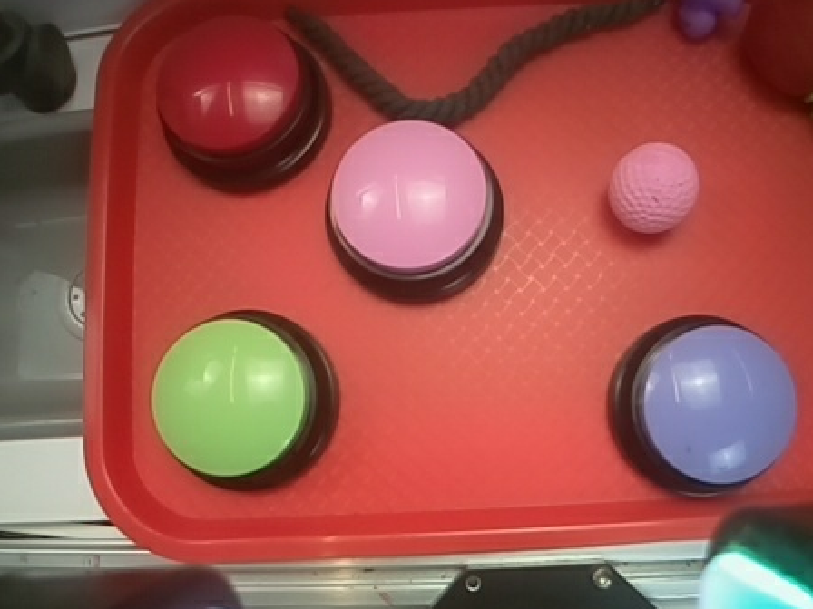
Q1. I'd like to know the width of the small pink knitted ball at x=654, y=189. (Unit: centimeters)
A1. 4.5

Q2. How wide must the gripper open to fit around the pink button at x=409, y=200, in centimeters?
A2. 8.0

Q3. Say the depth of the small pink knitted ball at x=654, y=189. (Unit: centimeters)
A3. 29.8

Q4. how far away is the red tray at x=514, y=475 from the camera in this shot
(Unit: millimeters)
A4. 310

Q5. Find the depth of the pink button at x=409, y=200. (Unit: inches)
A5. 11.2

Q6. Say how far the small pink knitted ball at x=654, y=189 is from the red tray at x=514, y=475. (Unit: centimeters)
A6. 16.1

